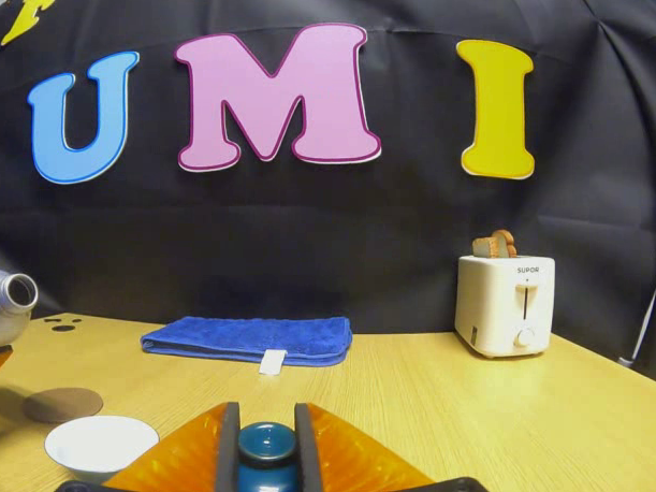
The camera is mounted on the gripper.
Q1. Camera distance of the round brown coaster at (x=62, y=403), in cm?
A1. It's roughly 28.3 centimeters from the lens.

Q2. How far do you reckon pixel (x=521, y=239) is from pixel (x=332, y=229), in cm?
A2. ~37.5 centimeters

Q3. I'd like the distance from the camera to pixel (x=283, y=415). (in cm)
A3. 34.0 centimeters, roughly.

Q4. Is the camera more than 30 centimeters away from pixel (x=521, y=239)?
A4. Yes

